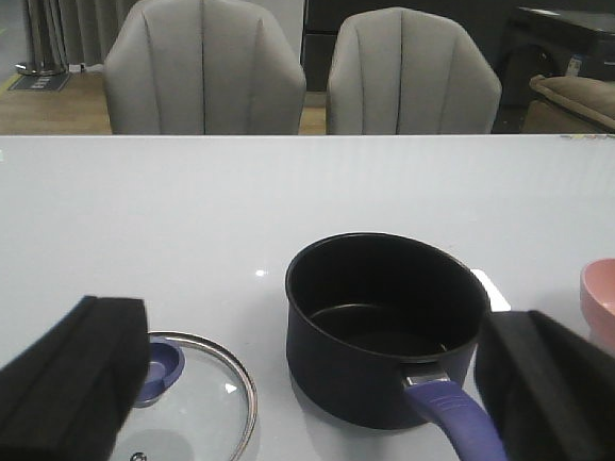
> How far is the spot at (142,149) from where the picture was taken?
85.1 cm
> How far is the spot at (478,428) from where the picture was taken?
30.7 cm
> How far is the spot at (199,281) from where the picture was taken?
56.6 cm
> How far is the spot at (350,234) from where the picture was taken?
50.1 cm
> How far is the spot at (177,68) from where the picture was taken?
130.3 cm
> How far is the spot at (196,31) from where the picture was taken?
130.8 cm
